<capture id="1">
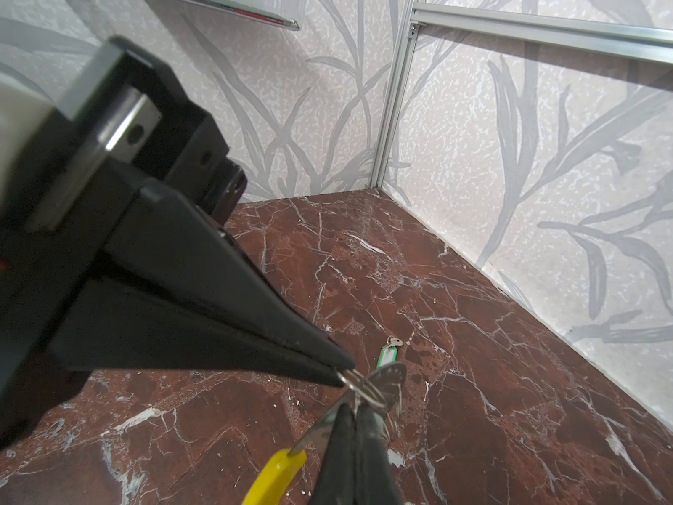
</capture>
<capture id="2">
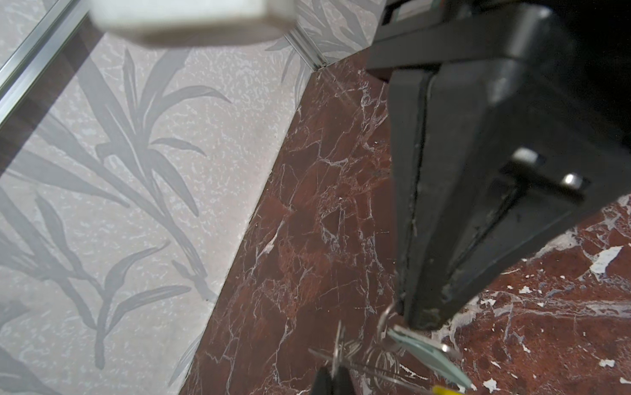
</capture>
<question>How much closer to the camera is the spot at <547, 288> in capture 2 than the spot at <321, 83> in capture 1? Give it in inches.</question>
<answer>17.0 in.</answer>
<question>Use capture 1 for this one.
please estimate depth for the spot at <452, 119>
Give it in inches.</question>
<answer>Roughly 24.7 in.</answer>
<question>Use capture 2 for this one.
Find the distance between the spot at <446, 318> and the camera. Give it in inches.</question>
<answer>Roughly 3.9 in.</answer>
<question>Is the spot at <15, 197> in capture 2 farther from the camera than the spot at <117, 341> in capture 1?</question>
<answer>Yes.</answer>
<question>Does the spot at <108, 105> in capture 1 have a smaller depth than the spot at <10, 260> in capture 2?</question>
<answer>Yes.</answer>
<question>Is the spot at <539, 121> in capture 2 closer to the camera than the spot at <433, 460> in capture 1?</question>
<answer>Yes.</answer>
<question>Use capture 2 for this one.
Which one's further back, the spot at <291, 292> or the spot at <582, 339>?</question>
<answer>The spot at <291, 292>.</answer>
